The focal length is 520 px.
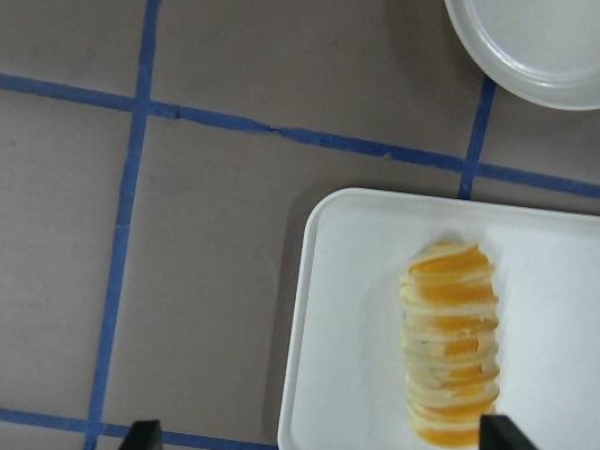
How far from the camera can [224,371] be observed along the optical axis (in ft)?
1.250

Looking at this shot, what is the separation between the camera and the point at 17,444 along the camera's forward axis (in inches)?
14.61

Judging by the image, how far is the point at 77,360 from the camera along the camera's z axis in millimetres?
368

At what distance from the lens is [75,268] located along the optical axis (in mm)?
359

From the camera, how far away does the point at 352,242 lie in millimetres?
375

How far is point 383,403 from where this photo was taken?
39.5cm

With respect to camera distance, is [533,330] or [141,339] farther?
[533,330]

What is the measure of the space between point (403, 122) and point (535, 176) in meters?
0.105

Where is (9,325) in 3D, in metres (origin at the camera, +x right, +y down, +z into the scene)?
(-0.206, 0.071, 0.359)

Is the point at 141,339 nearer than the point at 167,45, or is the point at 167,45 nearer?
the point at 167,45

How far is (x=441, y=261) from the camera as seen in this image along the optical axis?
1.162 feet

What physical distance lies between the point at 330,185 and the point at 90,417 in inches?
9.63

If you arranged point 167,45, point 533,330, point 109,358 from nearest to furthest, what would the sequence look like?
1. point 167,45
2. point 109,358
3. point 533,330

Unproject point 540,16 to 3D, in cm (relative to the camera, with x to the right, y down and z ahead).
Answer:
(16.2, -14.1, 36.3)

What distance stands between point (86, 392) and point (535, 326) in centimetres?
33.7

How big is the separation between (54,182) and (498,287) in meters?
0.325

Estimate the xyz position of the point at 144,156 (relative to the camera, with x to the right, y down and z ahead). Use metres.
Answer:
(-0.106, -0.046, 0.353)

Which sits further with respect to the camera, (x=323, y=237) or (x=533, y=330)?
(x=533, y=330)

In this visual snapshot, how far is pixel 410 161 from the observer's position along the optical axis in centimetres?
37.4

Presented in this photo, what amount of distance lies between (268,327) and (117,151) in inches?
6.43

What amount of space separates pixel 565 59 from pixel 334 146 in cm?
16.8

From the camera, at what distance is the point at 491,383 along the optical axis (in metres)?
0.362

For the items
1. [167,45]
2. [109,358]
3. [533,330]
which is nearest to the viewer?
[167,45]
